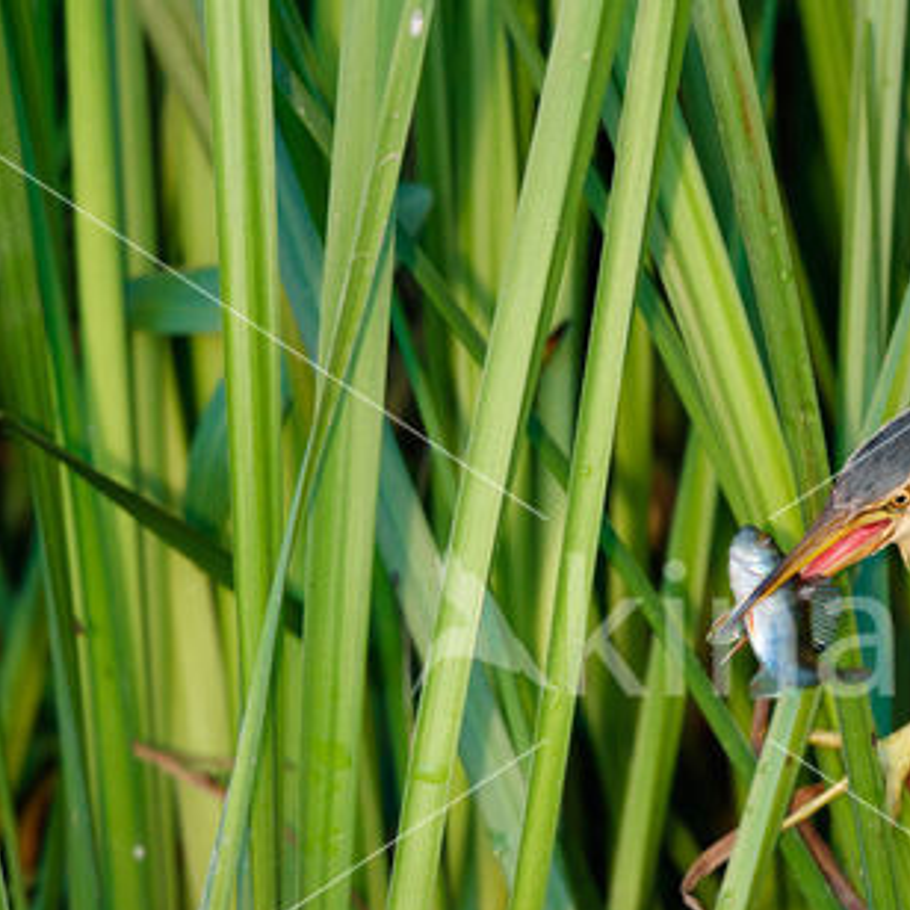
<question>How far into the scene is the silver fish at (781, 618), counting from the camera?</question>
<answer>80.6 cm</answer>
